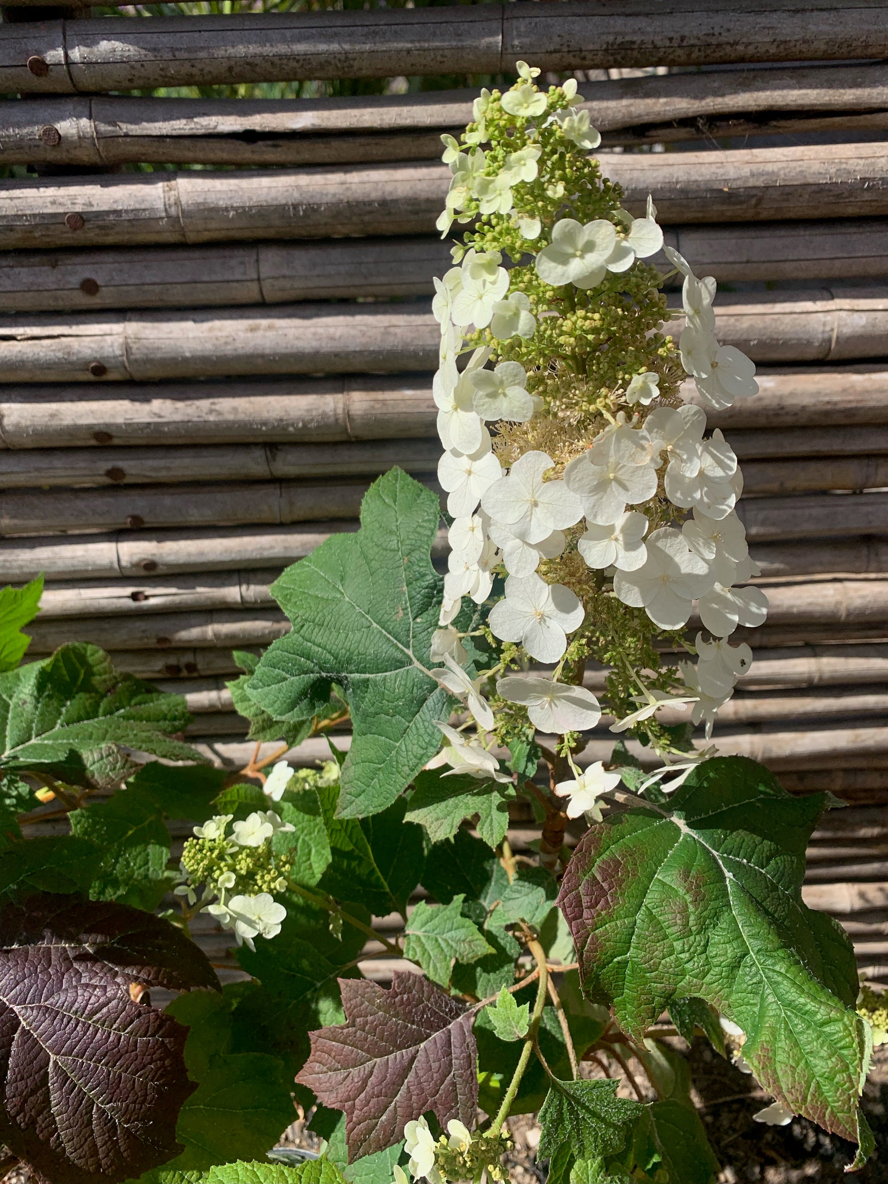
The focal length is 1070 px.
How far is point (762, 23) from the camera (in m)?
0.46
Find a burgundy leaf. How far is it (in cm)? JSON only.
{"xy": [393, 1061], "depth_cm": 37.1}
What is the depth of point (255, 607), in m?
0.58
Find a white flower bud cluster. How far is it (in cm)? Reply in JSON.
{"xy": [599, 471], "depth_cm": 30.6}
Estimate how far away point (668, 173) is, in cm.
48.1
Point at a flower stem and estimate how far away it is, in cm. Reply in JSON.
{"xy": [528, 1039], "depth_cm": 37.3}
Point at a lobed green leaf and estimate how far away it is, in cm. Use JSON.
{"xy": [365, 642], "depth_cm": 43.1}
